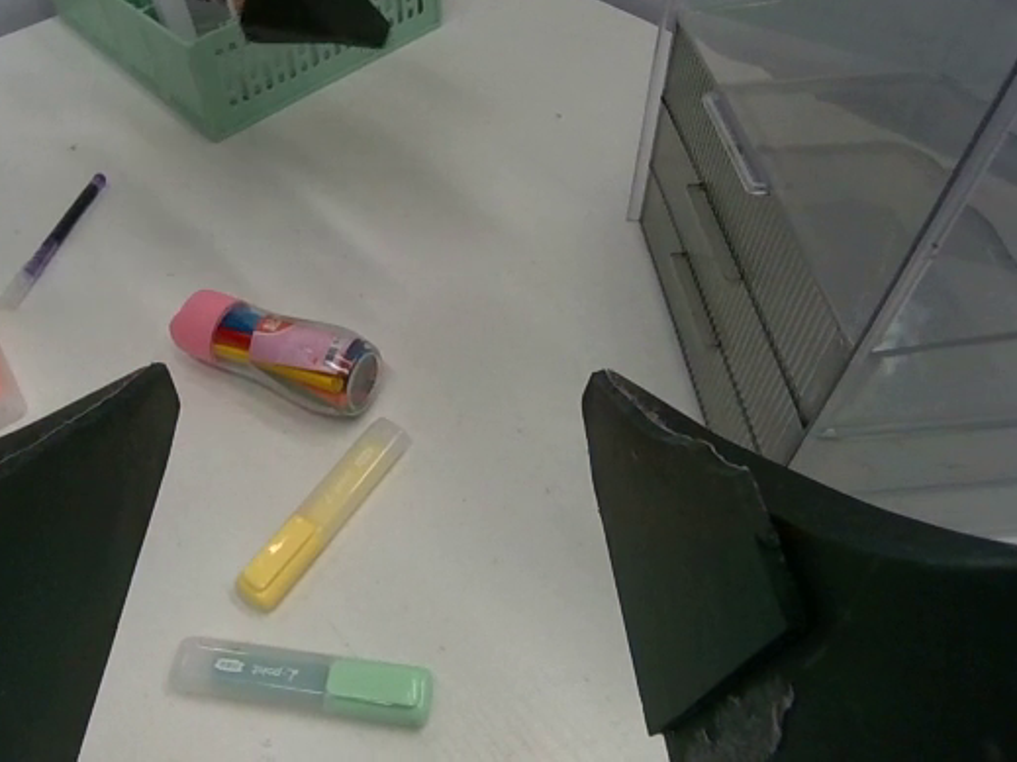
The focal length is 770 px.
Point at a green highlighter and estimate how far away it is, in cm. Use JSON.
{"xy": [373, 692], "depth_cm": 33.1}
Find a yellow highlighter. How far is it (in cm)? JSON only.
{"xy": [302, 537], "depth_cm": 38.0}
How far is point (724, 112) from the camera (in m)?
0.35
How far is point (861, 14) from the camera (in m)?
0.25
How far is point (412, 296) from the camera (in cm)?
50.4
